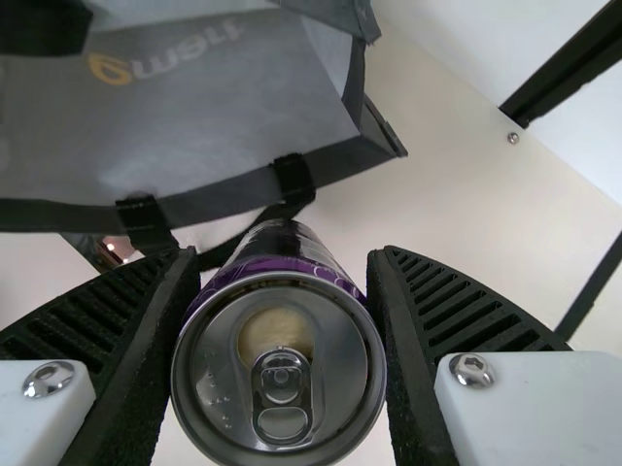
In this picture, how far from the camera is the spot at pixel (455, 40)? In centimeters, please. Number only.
41.5
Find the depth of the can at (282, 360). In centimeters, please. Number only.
8.9
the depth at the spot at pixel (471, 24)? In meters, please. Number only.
0.387
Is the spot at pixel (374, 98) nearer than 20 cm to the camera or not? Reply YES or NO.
NO
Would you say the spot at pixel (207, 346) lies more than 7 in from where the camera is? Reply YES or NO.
NO
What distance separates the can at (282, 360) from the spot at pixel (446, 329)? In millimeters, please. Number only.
38
